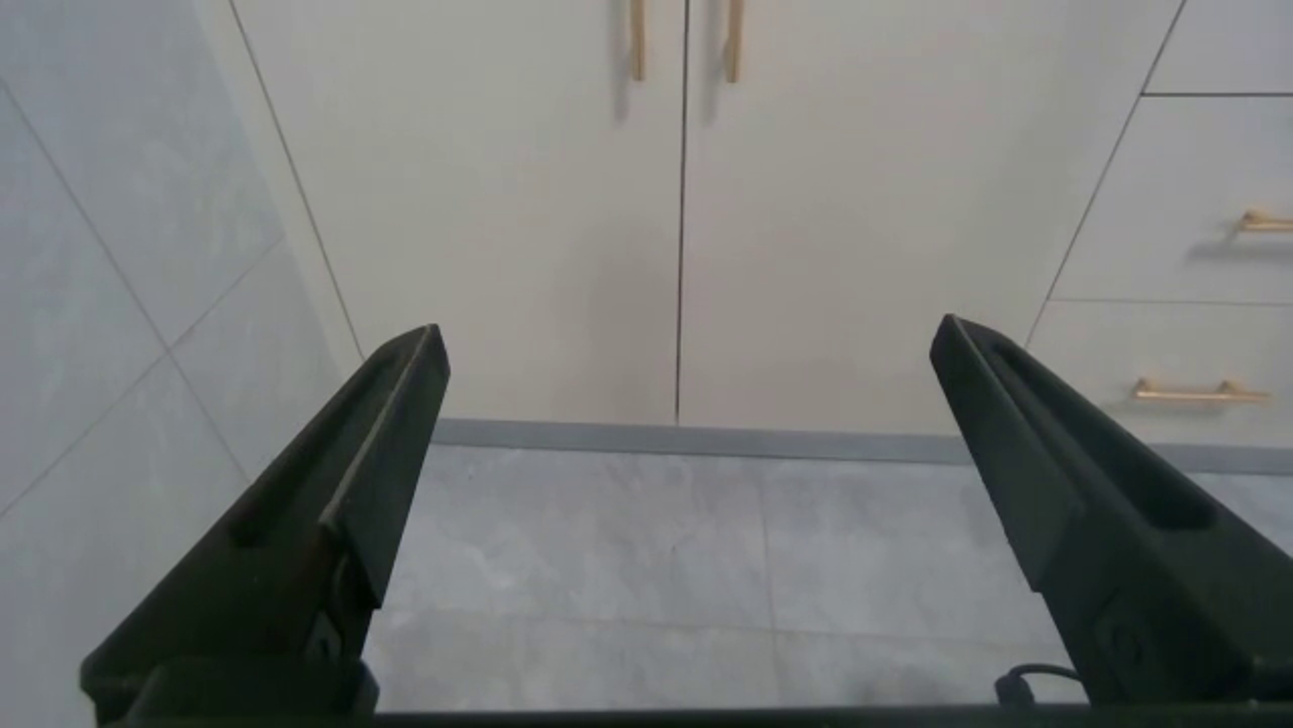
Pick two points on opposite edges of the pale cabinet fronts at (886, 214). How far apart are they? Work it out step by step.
Real span ≈ 40.8 cm
Opposite edges: (685, 211), (1079, 218)
Apparent span = √((1079 − 685)² + (218 − 211)²) = 394 px
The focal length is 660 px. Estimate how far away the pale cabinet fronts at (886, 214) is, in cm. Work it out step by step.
Depth = focal length × real span / apparent span = 660 × 40.8 / 394 = 68.3 cm
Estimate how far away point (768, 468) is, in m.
1.001
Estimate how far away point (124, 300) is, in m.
0.532
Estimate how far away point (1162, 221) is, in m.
0.663
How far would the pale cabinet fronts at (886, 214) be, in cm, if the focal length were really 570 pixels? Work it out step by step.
Depth = focal length × real span / apparent span = 570 × 40.8 / 394 = 59.0 cm
